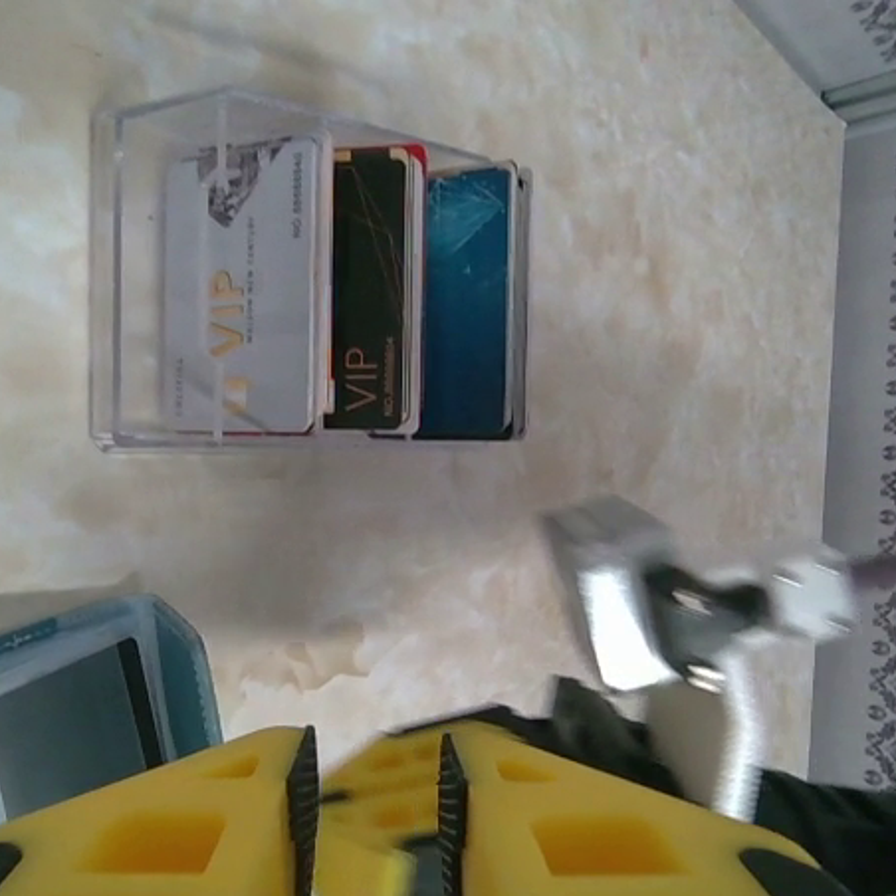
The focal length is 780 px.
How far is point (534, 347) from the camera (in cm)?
40.0
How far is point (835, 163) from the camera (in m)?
0.71
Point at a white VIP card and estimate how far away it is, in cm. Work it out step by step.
Location: (242, 296)
Edges: (242, 431), (246, 146)
Span in the image = √((246 - 242)² + (431 - 146)²) = 285 px
Real span ≈ 8.7 cm
Distance from the camera = focal length × real span / span in the image = 780 × 8.7 / 285 = 23.8 cm
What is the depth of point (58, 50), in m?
0.23
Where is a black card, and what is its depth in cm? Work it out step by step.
Location: (371, 177)
Edges: (366, 429), (376, 150)
Span in the image = √((376 - 366)² + (429 - 150)²) = 279 px
Real span ≈ 8.6 cm
Distance from the camera = focal length × real span / span in the image = 780 × 8.6 / 279 = 24.0 cm
